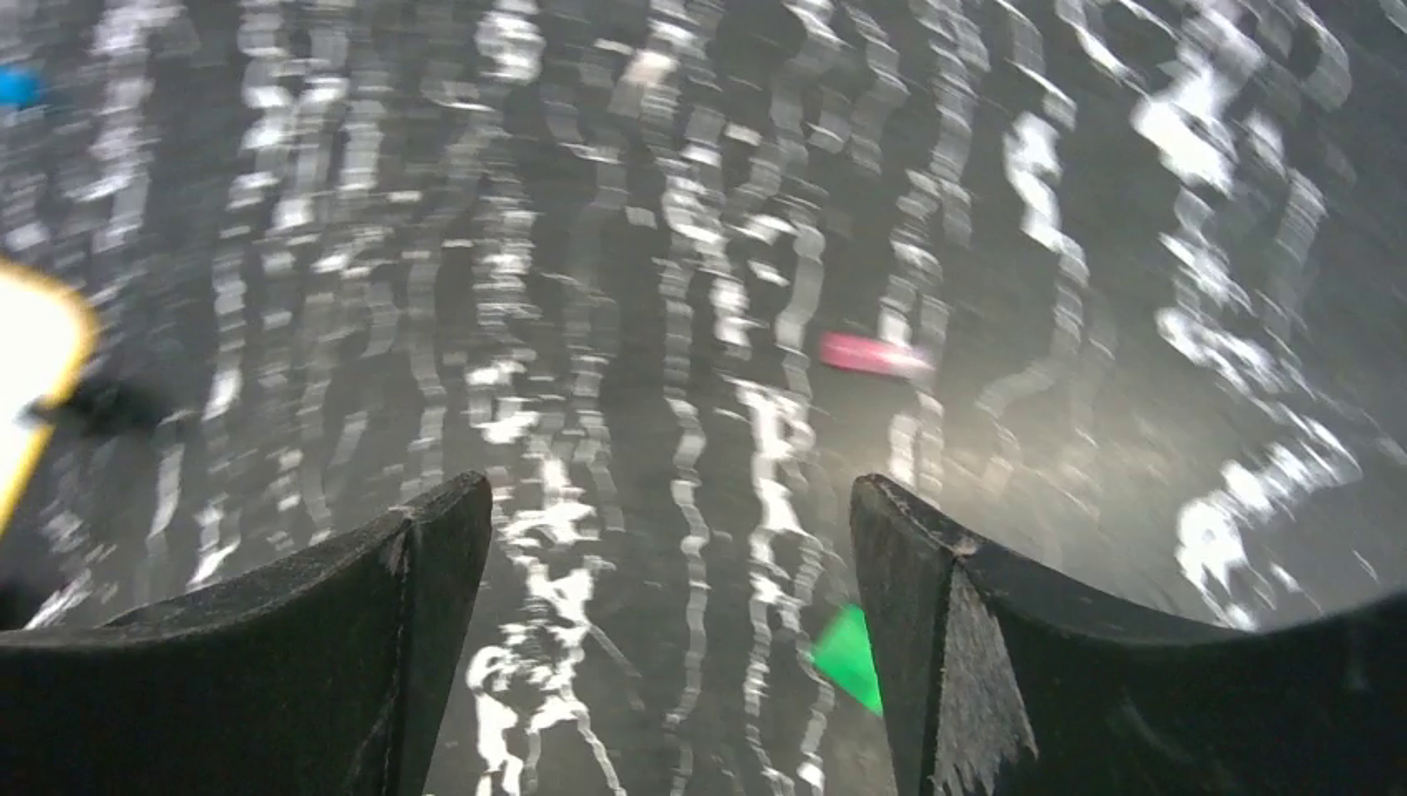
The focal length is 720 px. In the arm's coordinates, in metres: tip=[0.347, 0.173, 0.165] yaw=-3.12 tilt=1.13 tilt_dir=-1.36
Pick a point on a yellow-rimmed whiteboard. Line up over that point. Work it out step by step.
Yellow-rimmed whiteboard: pixel (45, 315)
Where the gripper would land: (816, 527)
Gap right in the picture ≈ -0.402 m
Gap up in the picture ≈ 0.119 m
Picture right, in the arm's axes = (cos(yaw), sin(yaw)) = (cos(-3.12), sin(-3.12)) = (-1.000, -0.022)
Picture up, in the arm's axes = (-sin(yaw), cos(yaw)) = (0.022, -1.000)
Move = gap right · picture right + gap up · picture up = -0.402 · (-1.000, -0.022) + 0.119 · (0.022, -1.000) = (0.405, -0.110) m
Goal = tip + move = (0.347, 0.173) + (0.405, -0.110) = (0.752, 0.063) m
Length of the move = √(0.405² + (-0.110)²) = 0.420 m
Lined up to begin with (within 0.02 m)? 0.420 ≥ 0.02, so no
